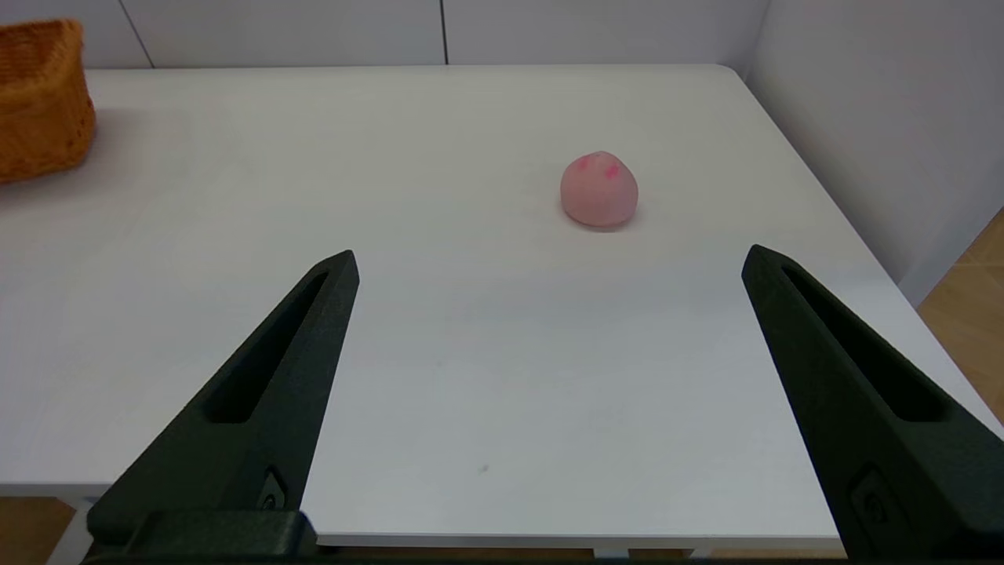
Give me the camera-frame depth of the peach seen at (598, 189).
approx. 15 inches

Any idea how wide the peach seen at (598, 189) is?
approx. 2 inches

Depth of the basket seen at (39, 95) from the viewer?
approx. 16 inches

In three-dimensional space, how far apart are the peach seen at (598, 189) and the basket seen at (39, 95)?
approx. 18 inches

